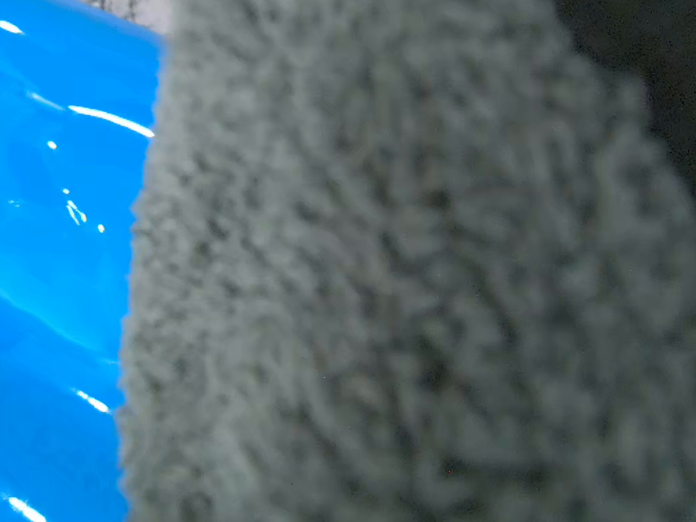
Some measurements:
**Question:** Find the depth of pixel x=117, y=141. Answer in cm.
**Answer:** ~9.9 cm

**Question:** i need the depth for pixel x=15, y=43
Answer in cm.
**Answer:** ~9.6 cm

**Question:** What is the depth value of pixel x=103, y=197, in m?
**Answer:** ~0.104 m

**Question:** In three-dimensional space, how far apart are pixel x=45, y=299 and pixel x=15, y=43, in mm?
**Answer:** ~57 mm

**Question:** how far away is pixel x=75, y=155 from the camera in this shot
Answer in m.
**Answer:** ~0.101 m

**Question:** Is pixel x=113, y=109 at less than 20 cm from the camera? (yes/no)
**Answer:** Yes

